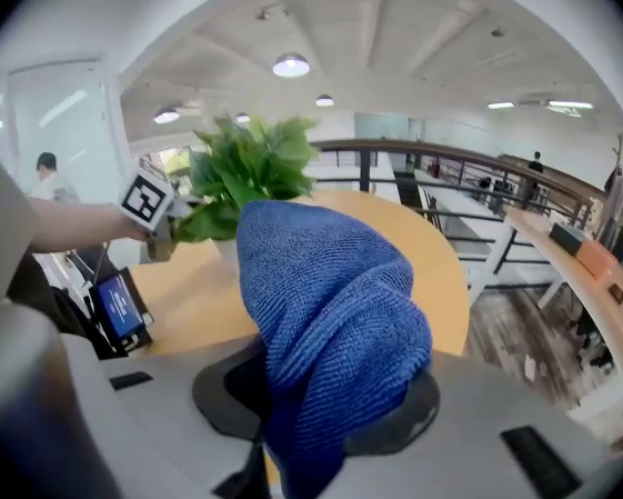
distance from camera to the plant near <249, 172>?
Its depth is about 0.193 meters.
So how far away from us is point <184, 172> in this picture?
1.103 meters, roughly.
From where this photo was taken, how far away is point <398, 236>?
0.415 meters, roughly.
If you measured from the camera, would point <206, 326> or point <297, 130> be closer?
Point <297, 130> is nearer.
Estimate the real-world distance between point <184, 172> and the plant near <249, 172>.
Approximately 1.412 meters.
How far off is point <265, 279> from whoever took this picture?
Roughly 0.082 meters from the viewpoint.
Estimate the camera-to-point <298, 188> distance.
0.203 meters, roughly.
